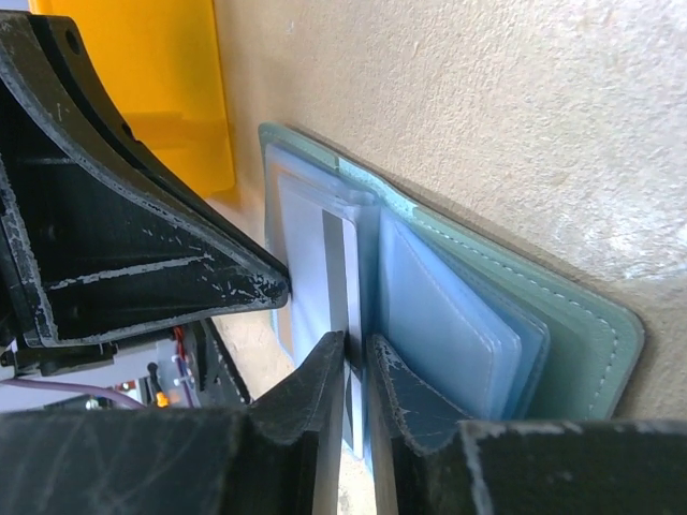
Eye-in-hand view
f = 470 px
depth to the surface at (529, 108)	8.8 centimetres
viewer distance to the surface at (99, 68)	21.4 centimetres
the surface at (310, 61)–the surface at (99, 68) distance	11.3 centimetres
deeper object, the surface at (92, 146) vs the surface at (628, 303)	the surface at (92, 146)
the surface at (310, 61) vs the surface at (640, 252) nearer camera	the surface at (640, 252)
